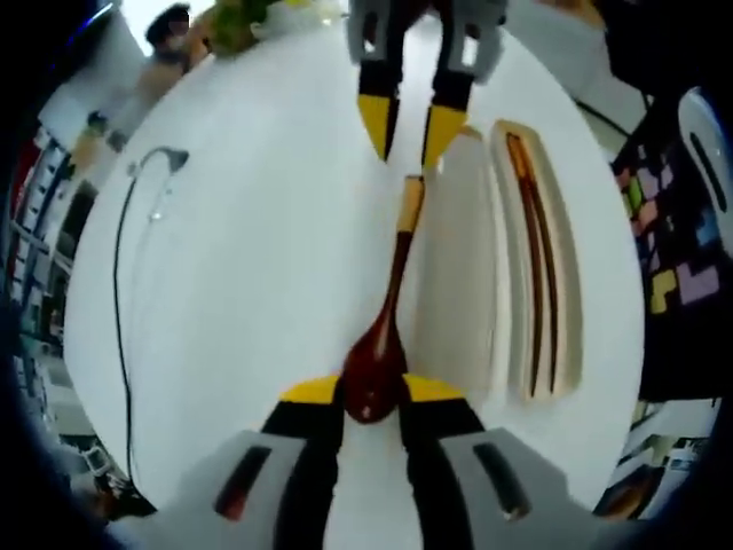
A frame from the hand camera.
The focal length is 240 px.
the surface at (x=503, y=276) → the surface at (x=180, y=328) length - 276 millimeters.
closest to lens, the surface at (x=180, y=328) or the surface at (x=326, y=399) - The surface at (x=326, y=399).
line length the surface at (x=438, y=119) to the surface at (x=246, y=419) - 241 millimeters.
distance the surface at (x=517, y=407) to the surface at (x=572, y=300) - 89 millimeters.
measured depth of the surface at (x=503, y=276) - 154 millimeters.
